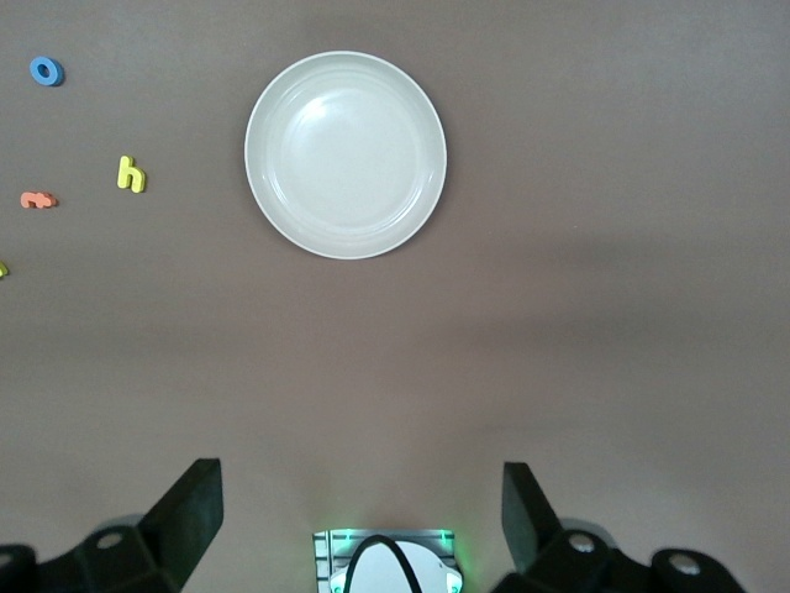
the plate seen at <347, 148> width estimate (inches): 7.8
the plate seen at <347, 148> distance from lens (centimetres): 48.4
